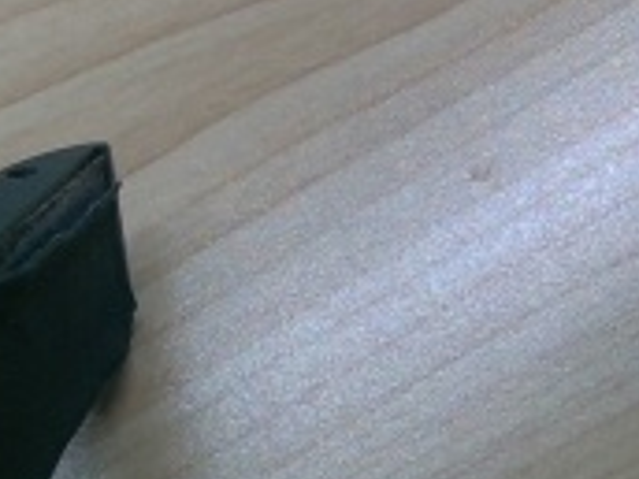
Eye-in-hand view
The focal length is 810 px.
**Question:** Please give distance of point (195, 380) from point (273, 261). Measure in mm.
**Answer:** 18 mm.

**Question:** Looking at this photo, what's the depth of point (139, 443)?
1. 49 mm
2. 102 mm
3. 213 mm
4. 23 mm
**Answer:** 2. 102 mm

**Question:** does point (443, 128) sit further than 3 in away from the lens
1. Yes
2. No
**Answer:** 1. Yes

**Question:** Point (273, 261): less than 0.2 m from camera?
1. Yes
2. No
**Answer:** 1. Yes

